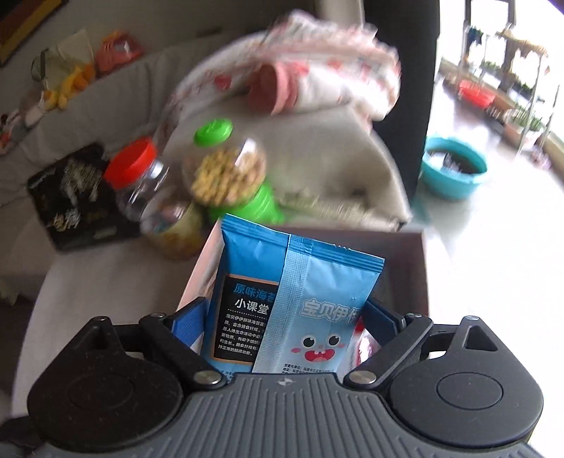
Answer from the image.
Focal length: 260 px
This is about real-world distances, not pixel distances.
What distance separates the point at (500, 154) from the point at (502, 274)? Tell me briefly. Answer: roughly 98.8 centimeters
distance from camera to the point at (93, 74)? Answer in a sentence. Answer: The camera is 74.0 centimeters from the point at (93, 74).
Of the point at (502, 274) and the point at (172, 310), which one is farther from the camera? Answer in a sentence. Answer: The point at (502, 274) is the farther one.
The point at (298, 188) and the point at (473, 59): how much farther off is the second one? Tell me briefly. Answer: Something like 109.8 centimeters.
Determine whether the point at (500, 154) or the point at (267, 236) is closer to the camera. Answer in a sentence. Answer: I'd say the point at (267, 236).
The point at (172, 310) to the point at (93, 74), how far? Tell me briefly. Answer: Just about 113.8 centimeters.
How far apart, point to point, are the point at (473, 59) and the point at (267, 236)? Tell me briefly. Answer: Straight line: 259.6 centimeters.
